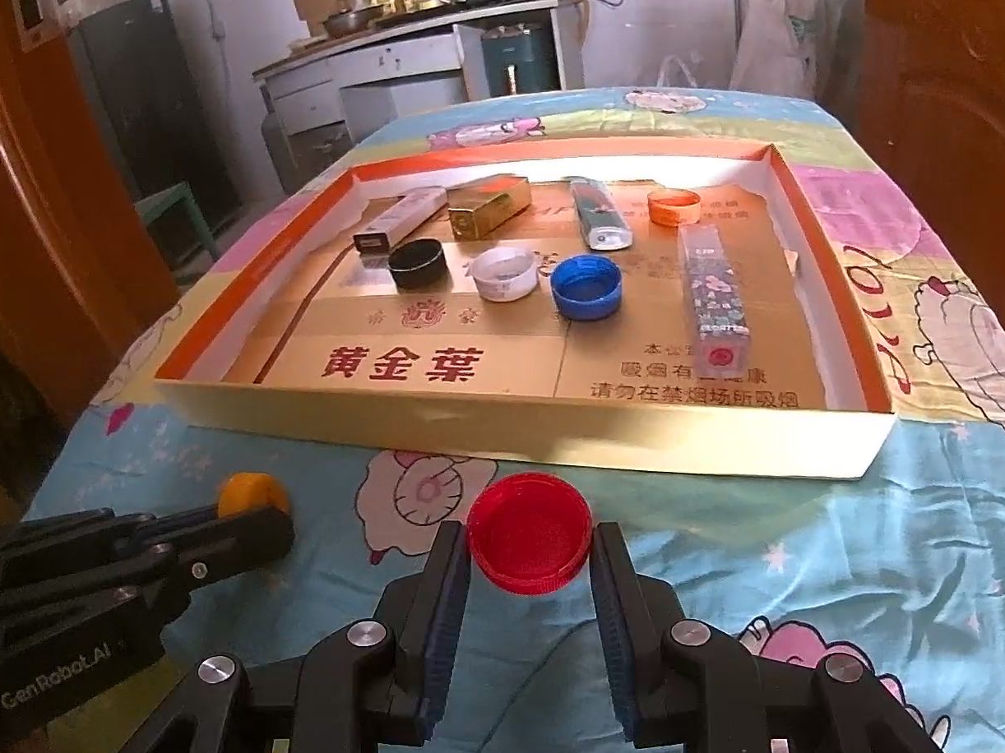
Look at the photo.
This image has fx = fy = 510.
Q1. With the blue cap at pixel column 585, row 281 as the reference, is the cartoon-print cloth at pixel column 951, row 570 to its left or right in the image?
A1. right

Q2. can you tell me if the blue cap at pixel column 585, row 281 is down or up from the red cap at pixel column 531, row 526 in the picture?
A2. up

Q3. Does the blue cap at pixel column 585, row 281 span less than 0.5 inches in width? Write 1 for yes and 0 for no.
A3. 0

Q4. Please say whether the red cap at pixel column 531, row 526 appears left or right of the cartoon-print cloth at pixel column 951, row 570 in the photo.
A4. left

Q5. Depth from the camera, the red cap at pixel column 531, row 526 as reference: is the blue cap at pixel column 585, row 281 closer or farther?
A5. farther

Q6. The cartoon-print cloth at pixel column 951, row 570 is the goal; which way does the blue cap at pixel column 585, row 281 move relative to the camera: farther or closer?
A6. closer

Q7. In the image, should the blue cap at pixel column 585, row 281 move up or down to reach the cartoon-print cloth at pixel column 951, row 570?
A7. down

